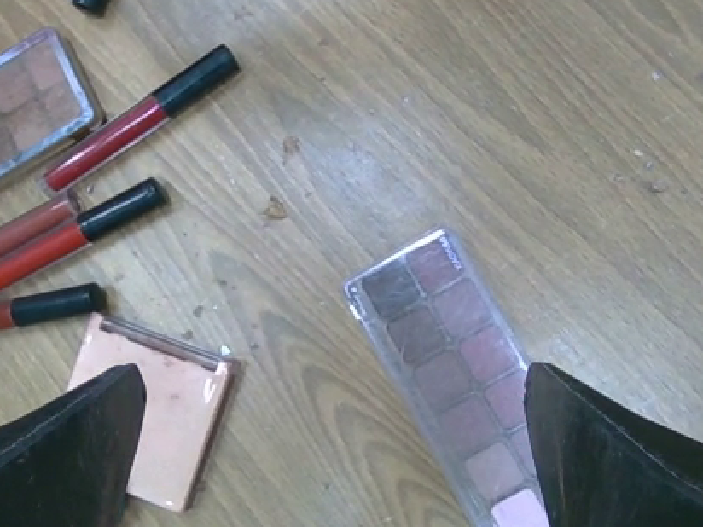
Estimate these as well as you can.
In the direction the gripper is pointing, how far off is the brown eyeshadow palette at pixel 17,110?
7.0 in.
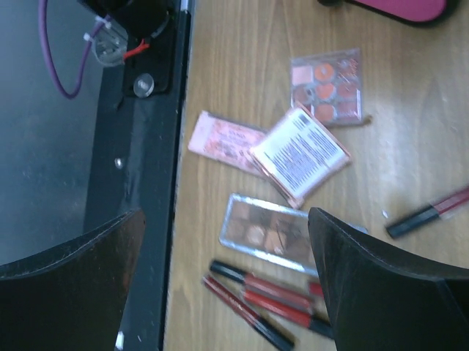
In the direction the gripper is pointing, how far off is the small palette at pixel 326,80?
6.3 in.
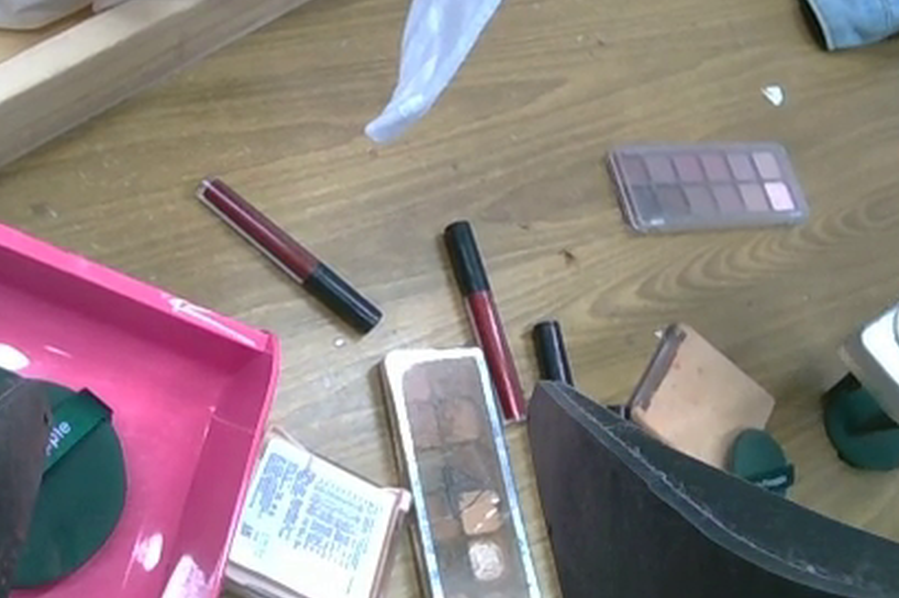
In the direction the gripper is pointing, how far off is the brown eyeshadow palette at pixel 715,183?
11.6 in.
